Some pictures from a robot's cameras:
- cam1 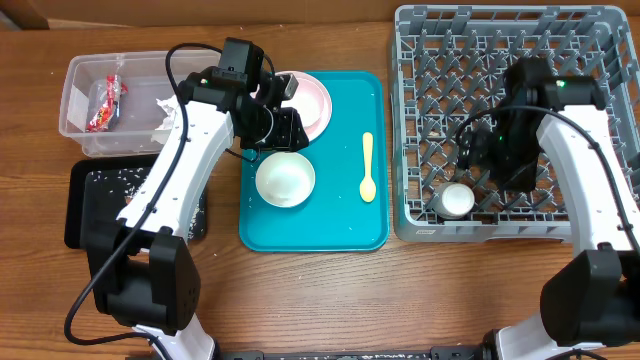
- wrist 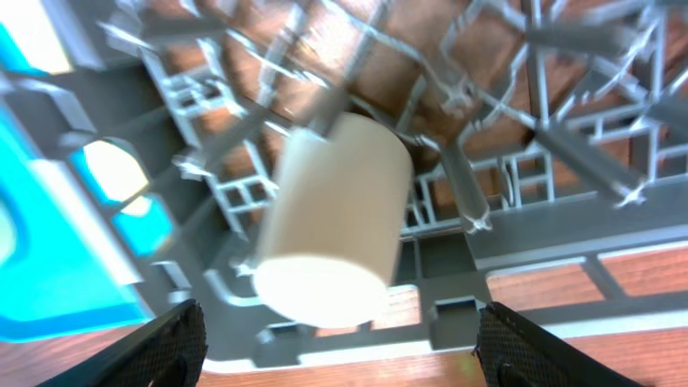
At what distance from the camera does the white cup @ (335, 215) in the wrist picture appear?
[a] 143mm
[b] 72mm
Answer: a
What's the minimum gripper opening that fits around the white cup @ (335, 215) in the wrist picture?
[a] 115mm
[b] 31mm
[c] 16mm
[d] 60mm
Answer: d
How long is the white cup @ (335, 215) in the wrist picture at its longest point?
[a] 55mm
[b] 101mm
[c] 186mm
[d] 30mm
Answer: b
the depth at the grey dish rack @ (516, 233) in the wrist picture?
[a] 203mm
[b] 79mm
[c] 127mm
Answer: a
